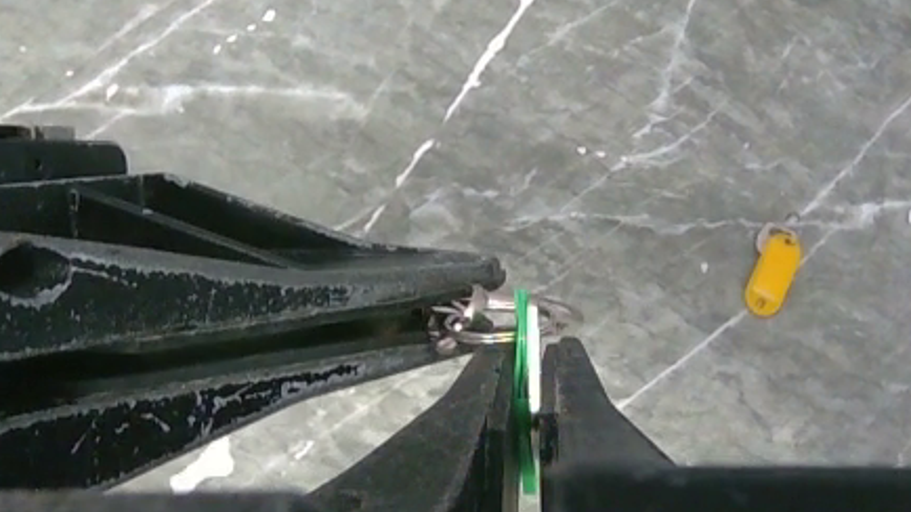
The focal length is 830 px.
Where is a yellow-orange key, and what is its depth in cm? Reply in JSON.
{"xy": [777, 246], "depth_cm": 46.7}
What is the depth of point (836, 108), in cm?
49.0
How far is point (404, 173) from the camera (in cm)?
42.3
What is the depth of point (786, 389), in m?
0.463
